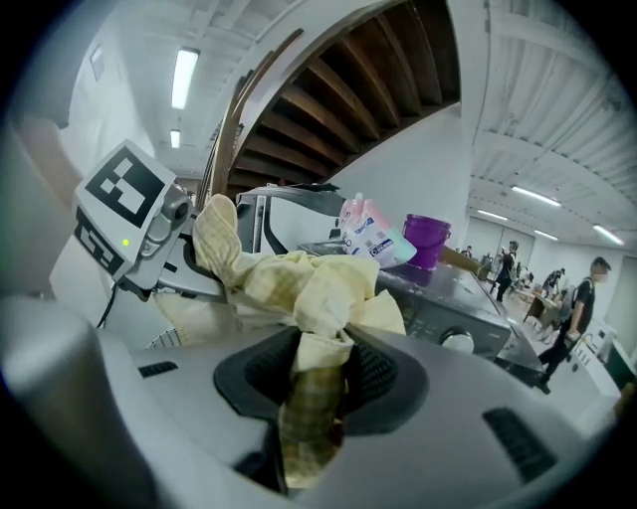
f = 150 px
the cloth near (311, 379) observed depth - 88 mm
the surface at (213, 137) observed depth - 2469 mm
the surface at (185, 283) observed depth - 109 mm
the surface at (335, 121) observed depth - 1174 mm
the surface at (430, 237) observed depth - 428 mm
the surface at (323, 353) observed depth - 88 mm
